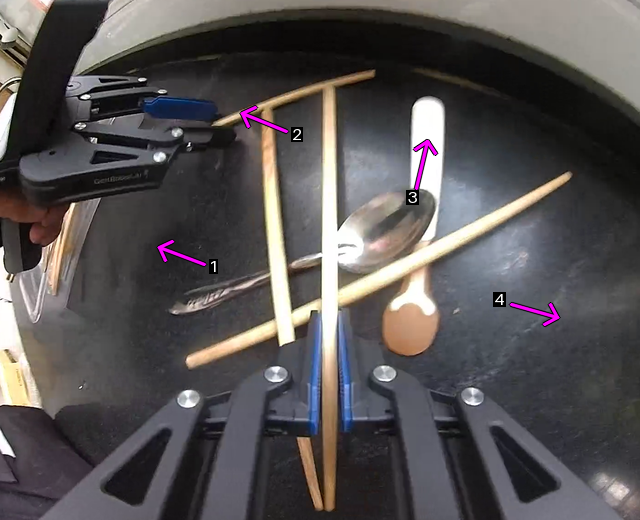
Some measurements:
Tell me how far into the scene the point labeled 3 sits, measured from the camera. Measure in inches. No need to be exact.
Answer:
Roughly 5 in from the viewpoint.
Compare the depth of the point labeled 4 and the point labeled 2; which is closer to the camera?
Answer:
It looks like the point labeled 4 is nearer.
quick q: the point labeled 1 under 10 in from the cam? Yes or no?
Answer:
Yes
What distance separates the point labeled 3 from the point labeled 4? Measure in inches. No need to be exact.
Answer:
About 5 in, straight-line.
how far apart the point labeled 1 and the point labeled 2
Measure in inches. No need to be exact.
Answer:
My estimate is 5 in.
